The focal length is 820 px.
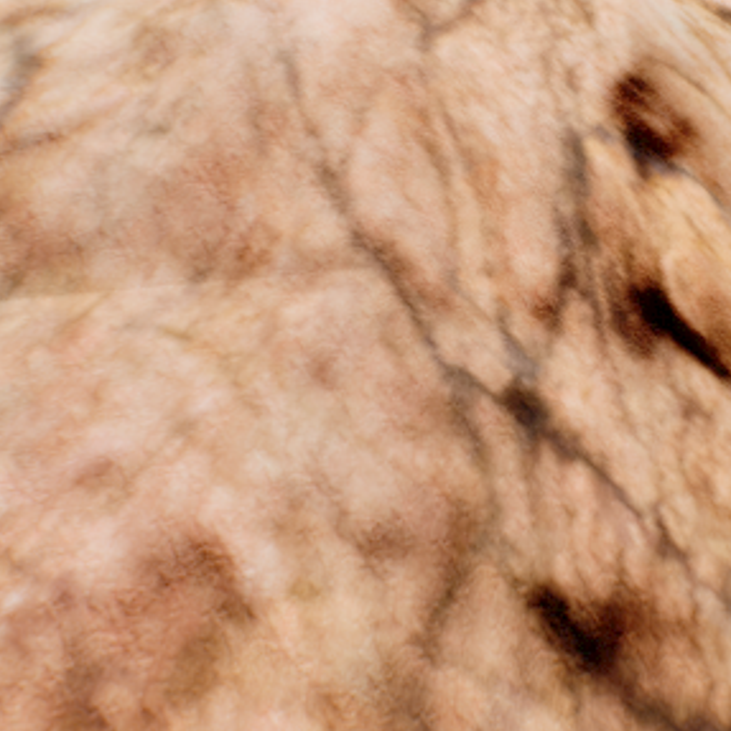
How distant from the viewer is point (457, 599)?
10.9 feet

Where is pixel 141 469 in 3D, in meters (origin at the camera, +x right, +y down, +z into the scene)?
(-0.80, 0.35, 3.42)

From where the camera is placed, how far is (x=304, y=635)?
3.21 metres

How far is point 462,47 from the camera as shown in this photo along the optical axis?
485cm

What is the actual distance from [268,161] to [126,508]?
173cm

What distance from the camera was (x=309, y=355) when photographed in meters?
3.68

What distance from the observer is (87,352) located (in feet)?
12.2

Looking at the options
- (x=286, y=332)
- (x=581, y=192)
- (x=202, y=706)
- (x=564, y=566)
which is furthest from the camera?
(x=581, y=192)

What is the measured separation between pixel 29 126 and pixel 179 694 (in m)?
2.61

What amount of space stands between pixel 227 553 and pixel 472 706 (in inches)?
40.8

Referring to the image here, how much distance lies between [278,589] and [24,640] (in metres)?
0.79

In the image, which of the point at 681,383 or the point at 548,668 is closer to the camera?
the point at 548,668

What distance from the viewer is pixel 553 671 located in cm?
324

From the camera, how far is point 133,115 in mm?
4159

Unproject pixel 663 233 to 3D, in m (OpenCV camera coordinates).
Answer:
(1.87, -0.82, 4.82)

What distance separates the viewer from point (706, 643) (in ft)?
11.1

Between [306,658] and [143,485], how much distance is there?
869mm

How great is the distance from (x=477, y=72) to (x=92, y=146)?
7.23 feet

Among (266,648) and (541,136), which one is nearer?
(266,648)

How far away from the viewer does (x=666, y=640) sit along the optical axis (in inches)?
131

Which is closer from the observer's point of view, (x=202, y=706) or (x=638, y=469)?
(x=202, y=706)

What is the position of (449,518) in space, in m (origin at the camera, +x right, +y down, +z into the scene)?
(0.37, 0.59, 3.45)

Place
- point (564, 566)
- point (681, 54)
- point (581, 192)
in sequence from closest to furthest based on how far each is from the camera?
1. point (564, 566)
2. point (581, 192)
3. point (681, 54)
